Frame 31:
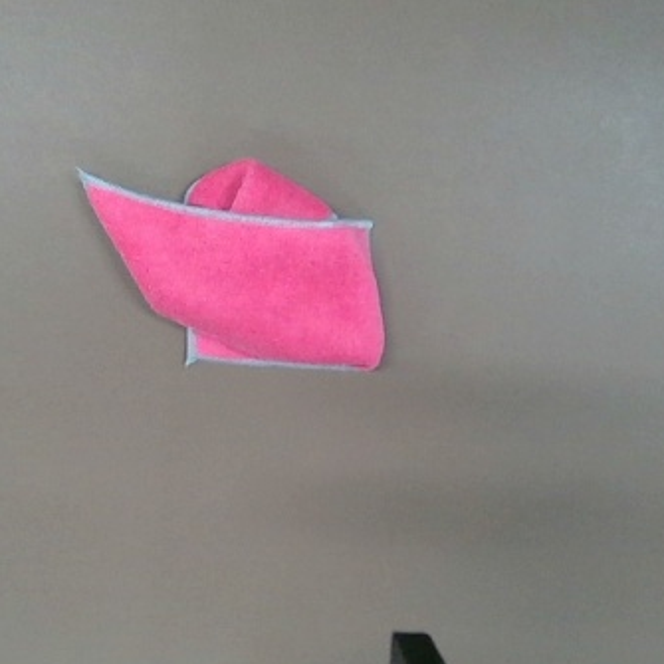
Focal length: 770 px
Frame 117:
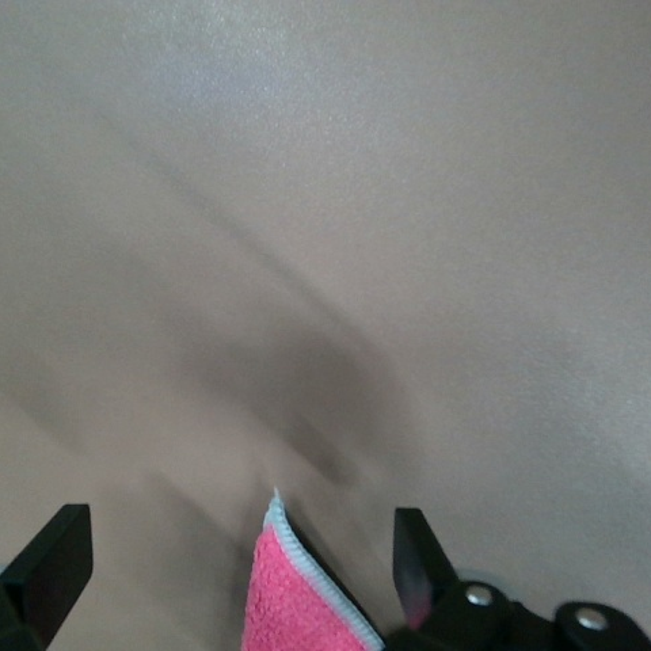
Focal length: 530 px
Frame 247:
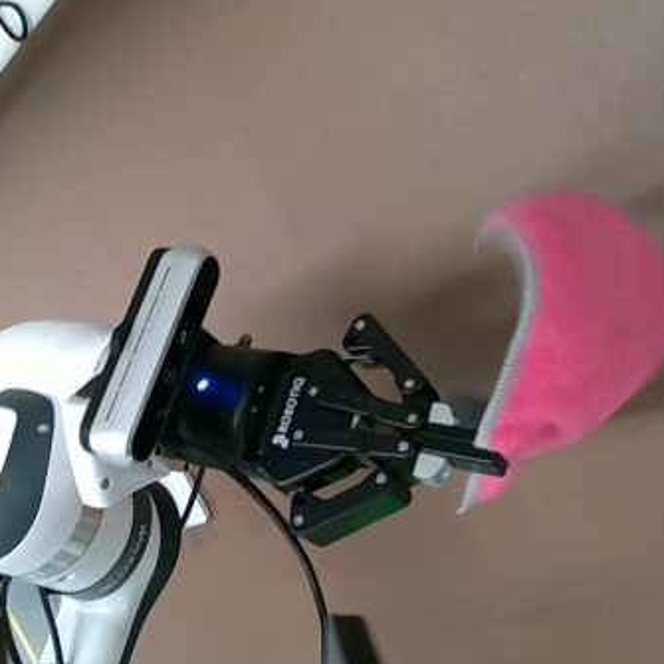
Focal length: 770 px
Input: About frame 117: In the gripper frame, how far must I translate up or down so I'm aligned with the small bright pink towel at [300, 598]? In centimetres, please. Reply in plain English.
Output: Go 3.0 cm down.
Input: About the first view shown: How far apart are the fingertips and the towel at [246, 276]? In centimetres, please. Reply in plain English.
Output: I estimate 37.1 cm.
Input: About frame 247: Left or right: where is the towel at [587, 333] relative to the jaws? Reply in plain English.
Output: Right, no doubt.
